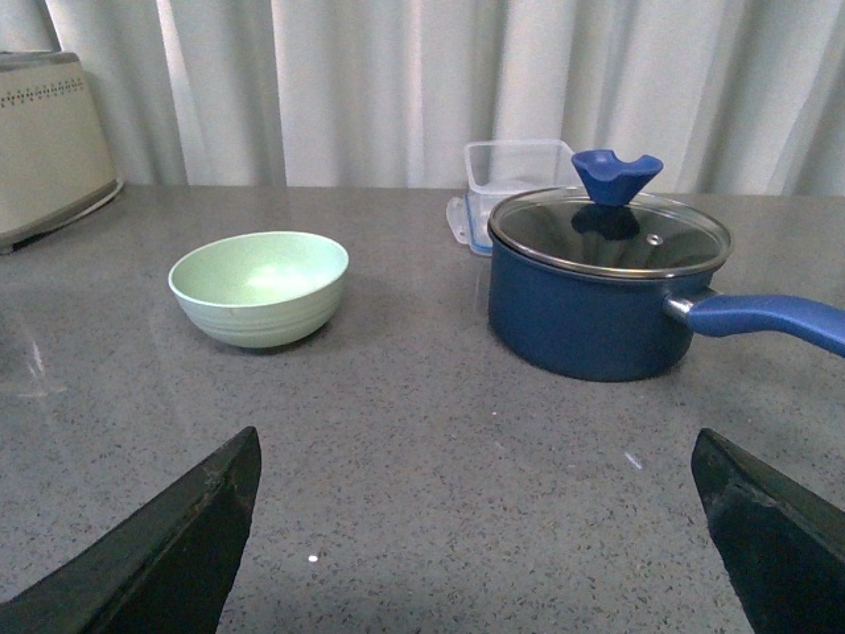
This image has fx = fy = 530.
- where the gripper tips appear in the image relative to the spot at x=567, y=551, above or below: above
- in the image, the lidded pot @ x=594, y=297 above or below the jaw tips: above
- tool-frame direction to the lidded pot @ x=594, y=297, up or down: down
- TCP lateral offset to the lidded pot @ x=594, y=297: 3.9 inches right
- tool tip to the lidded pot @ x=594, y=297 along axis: 8.6 inches
